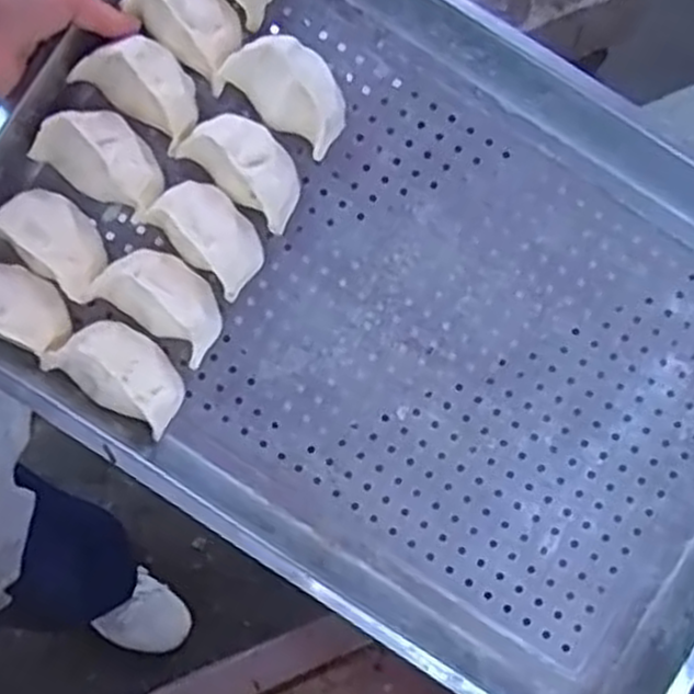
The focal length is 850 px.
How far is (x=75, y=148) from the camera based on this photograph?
579mm

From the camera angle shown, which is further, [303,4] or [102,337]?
[303,4]

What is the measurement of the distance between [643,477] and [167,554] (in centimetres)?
82.3

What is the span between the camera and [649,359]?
618mm

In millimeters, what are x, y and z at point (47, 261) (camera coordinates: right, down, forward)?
(-200, -57, 568)

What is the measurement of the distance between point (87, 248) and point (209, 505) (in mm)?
195

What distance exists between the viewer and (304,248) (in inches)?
24.55

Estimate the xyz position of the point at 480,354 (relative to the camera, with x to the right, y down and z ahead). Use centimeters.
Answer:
(9.6, 0.6, 62.0)

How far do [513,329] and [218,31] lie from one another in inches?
11.62

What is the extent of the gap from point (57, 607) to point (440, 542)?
26.95 inches

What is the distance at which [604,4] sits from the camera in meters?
1.272

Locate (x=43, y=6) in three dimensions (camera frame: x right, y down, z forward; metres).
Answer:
(-0.193, -0.217, 0.541)

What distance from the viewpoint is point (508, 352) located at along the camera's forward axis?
2.034ft

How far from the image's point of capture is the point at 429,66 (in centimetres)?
62.4

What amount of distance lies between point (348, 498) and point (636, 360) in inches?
9.04

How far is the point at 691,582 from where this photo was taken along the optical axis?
58.9 centimetres

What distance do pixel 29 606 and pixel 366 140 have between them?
733 mm

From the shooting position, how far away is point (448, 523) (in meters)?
0.608

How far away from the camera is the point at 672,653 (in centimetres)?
56.6

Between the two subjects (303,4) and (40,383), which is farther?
(303,4)
